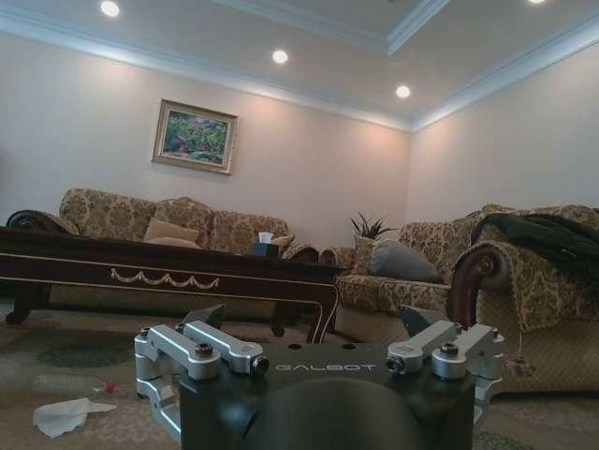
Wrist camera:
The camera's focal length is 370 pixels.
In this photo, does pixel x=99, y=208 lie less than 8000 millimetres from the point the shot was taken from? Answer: Yep.
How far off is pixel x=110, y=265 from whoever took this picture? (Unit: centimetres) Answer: 155.6 centimetres.
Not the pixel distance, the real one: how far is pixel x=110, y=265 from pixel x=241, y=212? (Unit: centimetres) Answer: 241.6 centimetres.
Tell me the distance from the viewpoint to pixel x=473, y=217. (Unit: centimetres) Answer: 258.0 centimetres.
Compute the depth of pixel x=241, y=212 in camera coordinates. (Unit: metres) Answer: 3.940 metres.
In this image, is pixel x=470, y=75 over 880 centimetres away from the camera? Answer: Nope.
